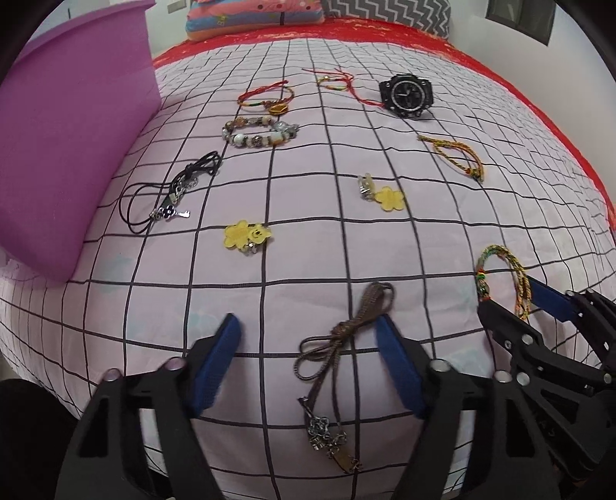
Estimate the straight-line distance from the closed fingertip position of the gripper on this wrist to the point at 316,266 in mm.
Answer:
30

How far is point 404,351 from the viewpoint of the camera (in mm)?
85

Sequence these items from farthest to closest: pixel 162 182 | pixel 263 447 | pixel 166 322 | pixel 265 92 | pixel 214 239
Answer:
pixel 265 92 → pixel 162 182 → pixel 214 239 → pixel 166 322 → pixel 263 447

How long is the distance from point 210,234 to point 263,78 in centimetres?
28.3

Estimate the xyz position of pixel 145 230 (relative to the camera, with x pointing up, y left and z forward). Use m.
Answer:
(0.020, 0.123, 0.146)

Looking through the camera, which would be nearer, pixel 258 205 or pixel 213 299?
pixel 213 299

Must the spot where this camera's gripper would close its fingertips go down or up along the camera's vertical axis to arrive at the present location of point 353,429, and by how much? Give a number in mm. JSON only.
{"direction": "down", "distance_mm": 53}

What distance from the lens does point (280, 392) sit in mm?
103

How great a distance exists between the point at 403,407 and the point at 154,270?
0.558 ft

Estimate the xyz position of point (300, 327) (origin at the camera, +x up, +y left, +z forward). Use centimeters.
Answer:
(-3.5, 0.4, 11.6)

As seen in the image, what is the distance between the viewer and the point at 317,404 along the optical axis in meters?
0.100

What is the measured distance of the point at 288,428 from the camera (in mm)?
96

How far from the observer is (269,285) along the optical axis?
127 millimetres

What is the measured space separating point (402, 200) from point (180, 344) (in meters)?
0.169

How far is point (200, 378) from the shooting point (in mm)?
70

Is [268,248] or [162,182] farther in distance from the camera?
[162,182]

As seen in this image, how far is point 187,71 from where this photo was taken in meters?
0.344

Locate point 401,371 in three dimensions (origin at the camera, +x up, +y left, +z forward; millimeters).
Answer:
(-46, -38, 82)

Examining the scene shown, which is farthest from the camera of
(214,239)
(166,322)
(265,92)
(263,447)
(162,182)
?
(265,92)

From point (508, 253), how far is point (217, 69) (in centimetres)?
52.3

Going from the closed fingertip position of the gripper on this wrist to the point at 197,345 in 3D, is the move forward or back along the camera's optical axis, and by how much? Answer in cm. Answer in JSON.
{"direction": "back", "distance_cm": 4.4}

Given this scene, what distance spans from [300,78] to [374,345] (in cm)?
34.1

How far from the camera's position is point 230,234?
141mm

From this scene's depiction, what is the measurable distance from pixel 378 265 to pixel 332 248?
0.093 ft

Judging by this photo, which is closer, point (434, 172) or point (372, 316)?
point (372, 316)

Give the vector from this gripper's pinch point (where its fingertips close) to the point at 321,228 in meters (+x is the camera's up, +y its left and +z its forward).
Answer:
(0.052, -0.008, 0.012)

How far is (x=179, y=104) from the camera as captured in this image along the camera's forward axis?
24.2cm
